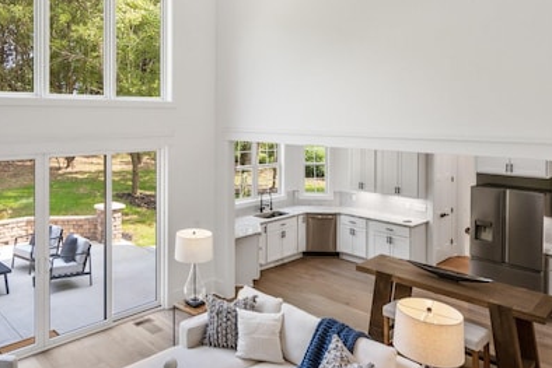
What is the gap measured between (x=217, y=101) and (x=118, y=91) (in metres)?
1.62

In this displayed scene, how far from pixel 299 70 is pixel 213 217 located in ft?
8.56

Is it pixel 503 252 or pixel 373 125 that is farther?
pixel 503 252

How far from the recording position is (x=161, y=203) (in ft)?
21.2

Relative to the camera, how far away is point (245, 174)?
918 centimetres

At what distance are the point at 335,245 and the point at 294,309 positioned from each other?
480 cm

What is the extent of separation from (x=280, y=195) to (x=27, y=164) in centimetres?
558

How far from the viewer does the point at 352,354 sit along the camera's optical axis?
4177mm

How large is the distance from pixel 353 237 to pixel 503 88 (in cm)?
520

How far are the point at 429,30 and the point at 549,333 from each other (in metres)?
4.46

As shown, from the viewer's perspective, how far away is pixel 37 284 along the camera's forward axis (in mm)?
5177

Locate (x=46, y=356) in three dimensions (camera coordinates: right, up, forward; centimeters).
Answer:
(-267, -200, 518)

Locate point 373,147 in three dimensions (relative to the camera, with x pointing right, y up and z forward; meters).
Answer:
(1.09, 0.43, 5.38)

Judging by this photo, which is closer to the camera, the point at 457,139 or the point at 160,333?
the point at 457,139

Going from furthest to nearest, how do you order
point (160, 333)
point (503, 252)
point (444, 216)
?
point (444, 216) → point (503, 252) → point (160, 333)

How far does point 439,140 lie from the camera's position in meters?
4.83

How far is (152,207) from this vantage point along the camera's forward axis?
6380 mm

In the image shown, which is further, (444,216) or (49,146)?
(444,216)

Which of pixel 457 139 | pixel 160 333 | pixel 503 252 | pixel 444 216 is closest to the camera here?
pixel 457 139

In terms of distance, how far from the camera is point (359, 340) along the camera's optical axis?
4.22 metres

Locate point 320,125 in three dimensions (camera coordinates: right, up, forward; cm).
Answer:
(53, 74, 580)

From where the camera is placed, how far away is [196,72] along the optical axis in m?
6.63

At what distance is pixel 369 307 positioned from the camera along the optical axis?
714cm
